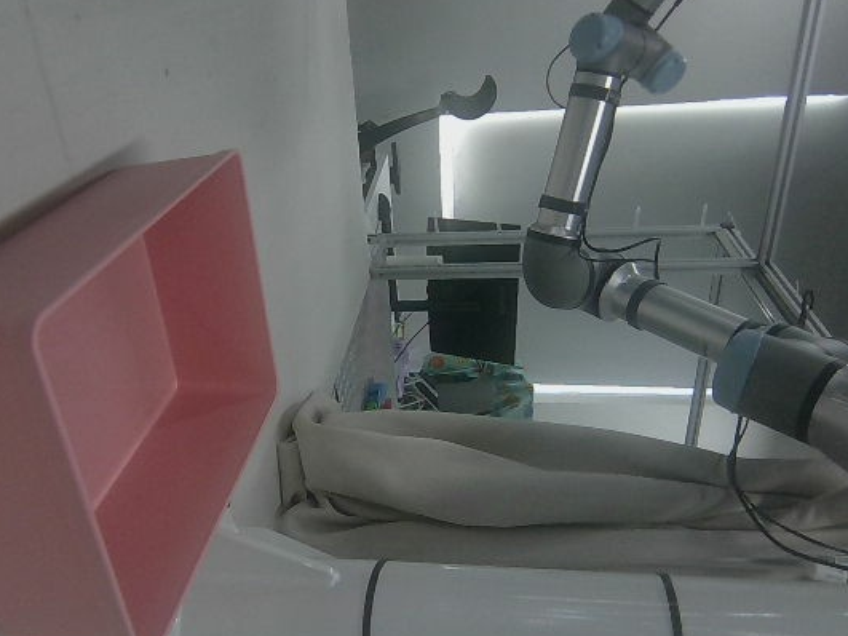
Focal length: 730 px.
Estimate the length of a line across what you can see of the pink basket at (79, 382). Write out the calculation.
Actual size ≈ 25.5 cm
Opposite edges: (37, 222), (196, 564)
Size in pixels = √((196 - 37)² + (564 - 222)²) = 377 px
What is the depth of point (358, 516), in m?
1.078
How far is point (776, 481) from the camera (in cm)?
103.5
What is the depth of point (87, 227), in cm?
45.6
